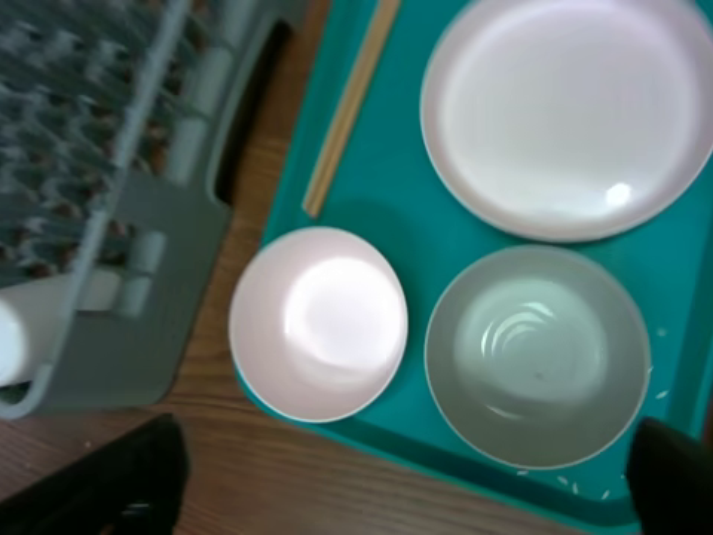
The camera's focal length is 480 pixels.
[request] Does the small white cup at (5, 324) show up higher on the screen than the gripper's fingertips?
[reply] Yes.
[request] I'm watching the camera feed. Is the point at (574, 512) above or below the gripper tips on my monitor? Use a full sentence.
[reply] In the camera image, the point at (574, 512) is below the gripper tips.
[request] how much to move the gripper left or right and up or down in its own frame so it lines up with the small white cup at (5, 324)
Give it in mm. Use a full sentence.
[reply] To center the small white cup at (5, 324) on the tool axis, the gripper moves 240 mm left and 79 mm down.
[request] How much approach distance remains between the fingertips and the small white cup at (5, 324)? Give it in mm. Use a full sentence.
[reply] Projected onto the approach axis, the distance from the fingertips to the small white cup at (5, 324) comes to 170 mm.
